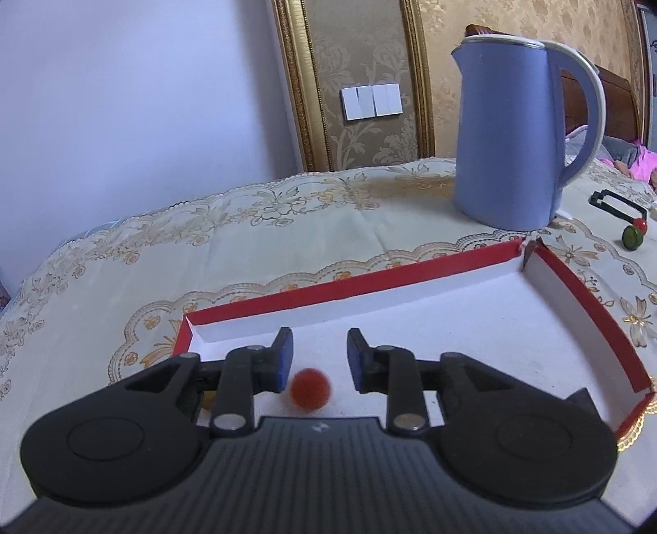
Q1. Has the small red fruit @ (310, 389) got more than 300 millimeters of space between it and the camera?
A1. nope

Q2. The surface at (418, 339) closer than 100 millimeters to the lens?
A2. nope

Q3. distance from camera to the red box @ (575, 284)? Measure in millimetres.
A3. 185 millimeters

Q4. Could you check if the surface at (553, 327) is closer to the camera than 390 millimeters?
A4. yep

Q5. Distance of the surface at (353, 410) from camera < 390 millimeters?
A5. yep

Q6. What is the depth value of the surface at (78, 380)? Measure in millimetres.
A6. 215 millimeters

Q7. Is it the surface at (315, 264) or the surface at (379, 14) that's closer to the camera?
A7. the surface at (315, 264)

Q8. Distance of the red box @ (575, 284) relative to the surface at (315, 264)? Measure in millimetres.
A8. 253 millimeters

